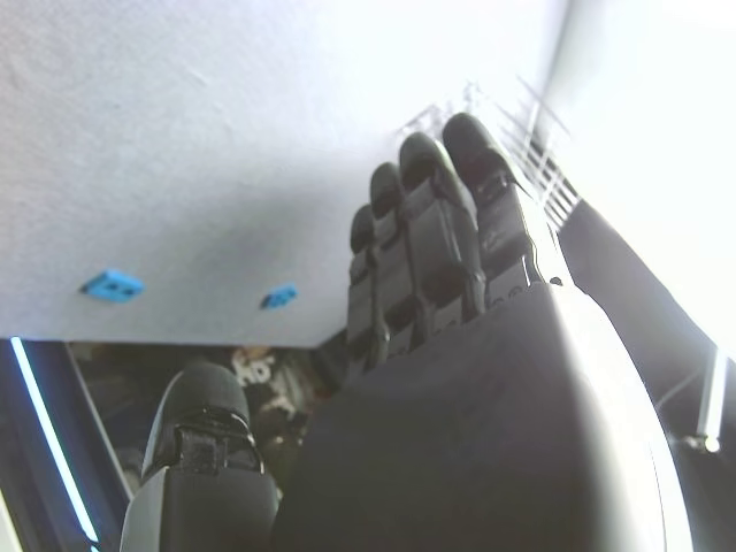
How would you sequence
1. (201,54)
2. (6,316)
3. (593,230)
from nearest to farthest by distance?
(201,54)
(6,316)
(593,230)

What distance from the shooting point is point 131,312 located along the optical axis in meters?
0.392

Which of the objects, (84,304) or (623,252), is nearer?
(84,304)

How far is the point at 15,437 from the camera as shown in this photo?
1.507 feet

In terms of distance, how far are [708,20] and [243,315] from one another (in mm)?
624

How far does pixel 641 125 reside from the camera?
44.9 centimetres

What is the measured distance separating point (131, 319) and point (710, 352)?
80.9 centimetres

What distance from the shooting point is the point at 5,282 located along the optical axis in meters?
0.268

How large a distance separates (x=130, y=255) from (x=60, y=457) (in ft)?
1.214

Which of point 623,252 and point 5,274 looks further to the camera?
point 623,252

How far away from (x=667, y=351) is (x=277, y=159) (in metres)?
0.712

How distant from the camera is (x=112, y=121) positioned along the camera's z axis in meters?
0.222

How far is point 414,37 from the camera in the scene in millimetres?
306

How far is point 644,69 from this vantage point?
1.297 ft

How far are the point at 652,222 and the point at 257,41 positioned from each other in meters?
0.557

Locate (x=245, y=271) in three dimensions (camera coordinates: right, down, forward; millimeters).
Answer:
(-181, -27, 462)

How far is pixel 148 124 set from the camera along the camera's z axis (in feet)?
0.778

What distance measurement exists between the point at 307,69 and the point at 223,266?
0.779 feet

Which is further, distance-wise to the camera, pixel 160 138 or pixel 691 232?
pixel 691 232

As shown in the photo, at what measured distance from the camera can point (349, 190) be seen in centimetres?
44.0

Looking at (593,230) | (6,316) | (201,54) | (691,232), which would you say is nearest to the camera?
(201,54)

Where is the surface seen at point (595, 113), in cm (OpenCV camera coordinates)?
(25.7, -23.1, 48.1)

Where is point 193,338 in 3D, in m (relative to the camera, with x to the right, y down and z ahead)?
(-0.281, 0.063, 0.532)
